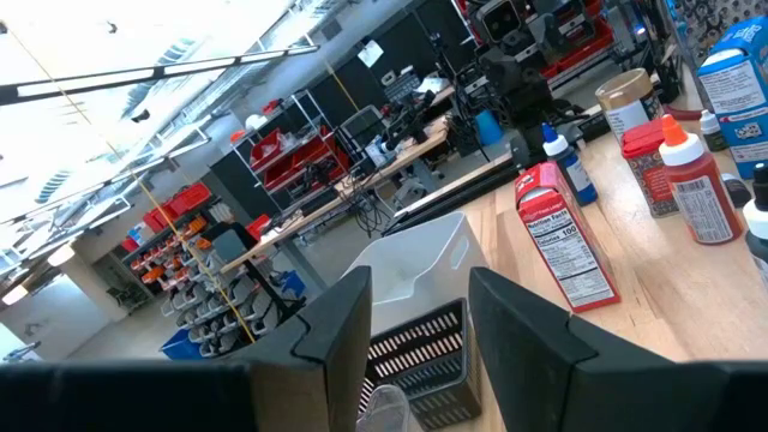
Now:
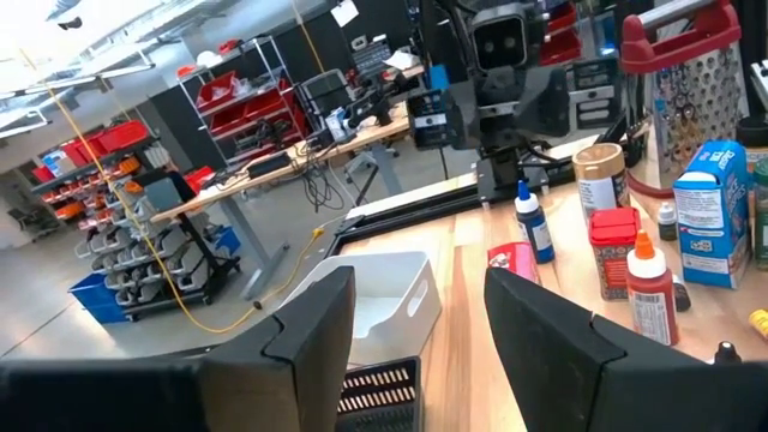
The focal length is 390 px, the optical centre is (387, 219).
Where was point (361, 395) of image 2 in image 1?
[415, 349]
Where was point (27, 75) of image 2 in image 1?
[111, 166]
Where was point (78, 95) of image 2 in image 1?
[152, 178]
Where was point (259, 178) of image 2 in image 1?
[312, 214]
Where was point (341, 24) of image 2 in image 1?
[369, 65]
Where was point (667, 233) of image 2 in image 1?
[716, 142]
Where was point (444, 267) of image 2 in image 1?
[487, 234]
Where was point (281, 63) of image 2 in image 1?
[319, 111]
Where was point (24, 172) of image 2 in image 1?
[116, 252]
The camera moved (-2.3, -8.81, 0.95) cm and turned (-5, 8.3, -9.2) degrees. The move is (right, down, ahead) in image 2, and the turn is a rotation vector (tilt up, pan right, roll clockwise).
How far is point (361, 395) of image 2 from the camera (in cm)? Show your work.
Same point in image 1: (415, 349)
Lens distortion: small
Without the rotation = (415, 349) rotated by (5, -8.3, 9.2) degrees = (341, 311)
Parallax in y = 311 − 395 = -84 px
Pixels from centre = 311 − 219 = 92 px
Depth = (focal length × move down − pixels from centre × move ahead) ÷ parallax = (390 × (-8.81) − 92 × 0.95) ÷ (-84) = (-3435.9 − 87.4) ÷ (-84) = -3523.3 ÷ (-84) = 41.9 cm
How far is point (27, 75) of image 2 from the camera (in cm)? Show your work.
Same point in image 1: (111, 166)
Lens distortion: small
Without the rotation = (111, 166) rotated by (5, -8.3, 9.2) degrees = (26, 66)
Parallax in y = 66 − 75 = -9 px, too small to triangulate
Depth by eye ≈ 424.4 cm
